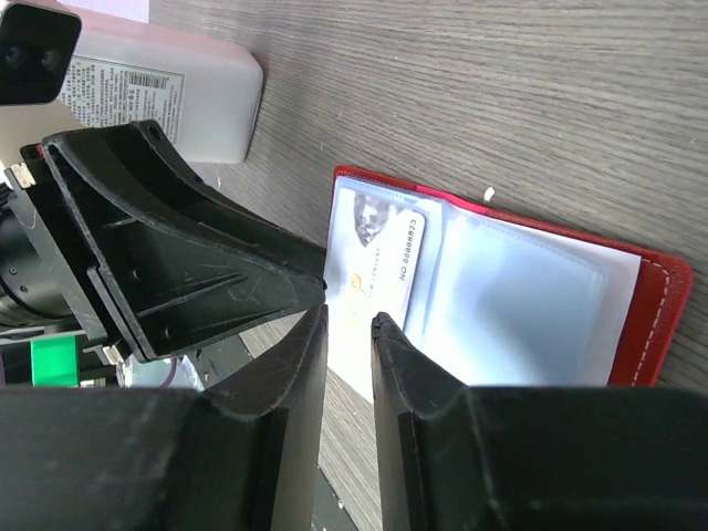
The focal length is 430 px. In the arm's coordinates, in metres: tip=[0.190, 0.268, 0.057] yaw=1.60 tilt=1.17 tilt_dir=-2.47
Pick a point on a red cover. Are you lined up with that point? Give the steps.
Red cover: pixel (665, 279)
Going straight down, the gripper lands at: (417, 309)
Offset right in the image ≈ 0.079 m
Offset up in the image ≈ 0.016 m
Image right, in the arm's axes = (cos(yaw), sin(yaw)) = (cos(1.60), sin(1.60)) = (-0.029, 1.000)
Image up, in the arm's axes = (-sin(yaw), cos(yaw)) = (-1.000, -0.029)
Move = offset right × image right + offset up × image up = 0.079 × (-0.029, 1.000) + 0.016 × (-1.000, -0.029) = (-0.018, 0.079) m
New position = tip + move = (0.190, 0.268) + (-0.018, 0.079) = (0.172, 0.347) m
Distance to move = √((-0.018)² + 0.079²) = 0.081 m
Lined up (within 0.02 m)? 0.081 ≥ 0.02, so no
